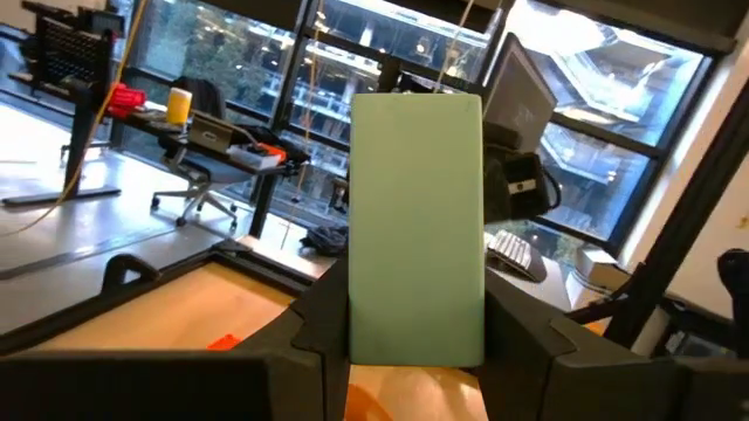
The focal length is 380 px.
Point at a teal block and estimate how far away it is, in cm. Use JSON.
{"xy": [417, 228], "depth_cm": 8.7}
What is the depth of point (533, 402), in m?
0.065
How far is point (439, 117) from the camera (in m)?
0.088
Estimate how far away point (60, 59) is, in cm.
202.6
